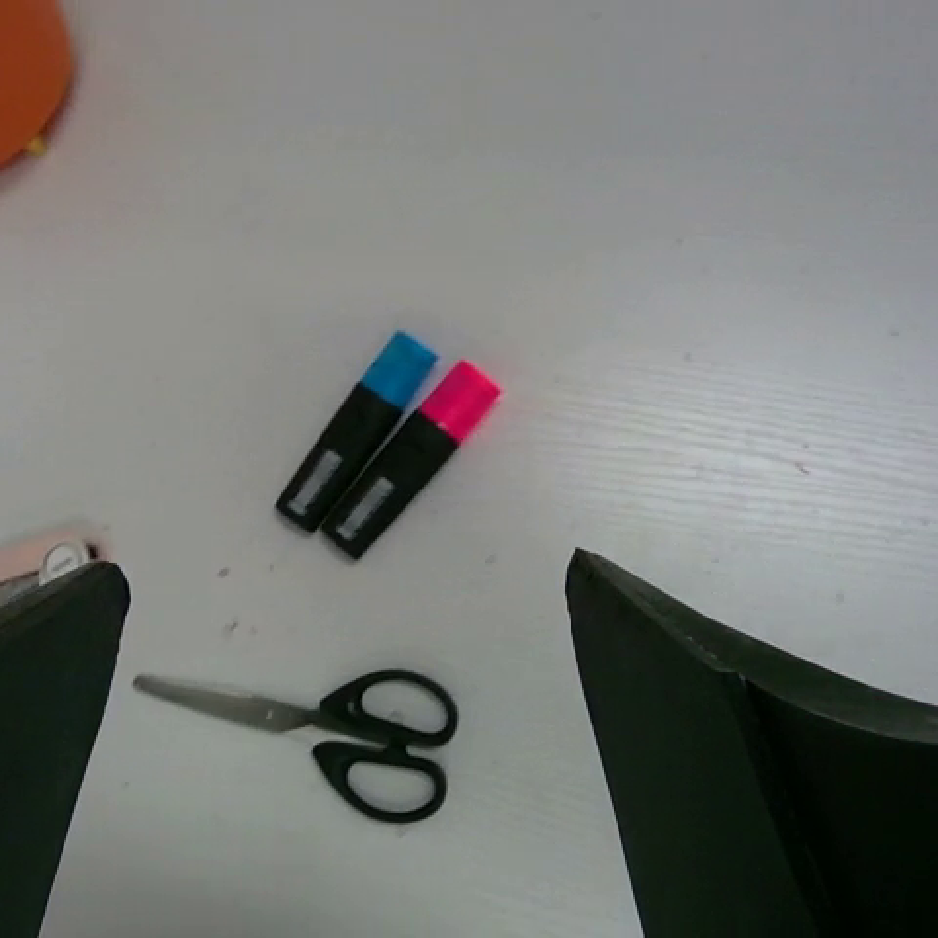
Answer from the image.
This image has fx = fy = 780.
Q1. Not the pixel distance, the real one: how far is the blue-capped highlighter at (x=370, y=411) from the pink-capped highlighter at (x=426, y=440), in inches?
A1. 1.2

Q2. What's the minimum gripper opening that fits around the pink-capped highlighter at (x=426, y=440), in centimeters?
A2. 2.5

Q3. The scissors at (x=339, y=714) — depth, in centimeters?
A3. 34.7

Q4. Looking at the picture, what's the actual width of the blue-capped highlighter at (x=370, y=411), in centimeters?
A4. 2.5

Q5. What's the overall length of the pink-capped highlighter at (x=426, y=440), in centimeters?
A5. 10.4

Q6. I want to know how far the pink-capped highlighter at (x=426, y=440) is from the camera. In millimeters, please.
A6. 356

